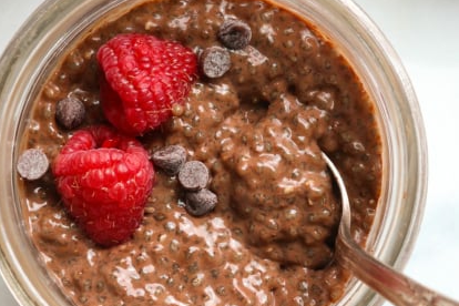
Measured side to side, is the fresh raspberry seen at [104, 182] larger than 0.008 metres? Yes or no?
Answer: Yes.
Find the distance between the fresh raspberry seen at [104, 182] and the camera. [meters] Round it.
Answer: 0.25
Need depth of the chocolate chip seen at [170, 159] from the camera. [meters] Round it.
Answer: 0.26
